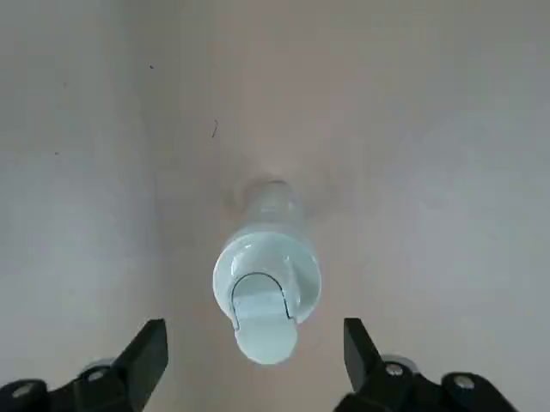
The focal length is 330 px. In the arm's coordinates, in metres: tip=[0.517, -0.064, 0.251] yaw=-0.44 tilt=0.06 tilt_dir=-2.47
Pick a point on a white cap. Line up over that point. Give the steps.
White cap: pixel (265, 296)
Going straight down, the gripper lands at: (257, 323)
Gap right in the picture ≈ 0.004 m
Gap up in the picture ≈ 0.015 m
Picture right, in the arm's axes = (cos(yaw), sin(yaw)) = (cos(-0.44), sin(-0.44)) = (0.905, -0.426)
Picture up, in the arm's axes = (-sin(yaw), cos(yaw)) = (0.426, 0.905)
Move = gap right × picture right + gap up × picture up = 0.004 × (0.905, -0.426) + 0.015 × (0.426, 0.905) = (0.010, 0.012) m
New position = tip + move = (0.517, -0.064) + (0.010, 0.012) = (0.527, -0.052) m
Length of the move = √(0.010² + 0.012²) = 0.016 m
Already lined up (within 0.02 m)? 0.016 < 0.02, so yes
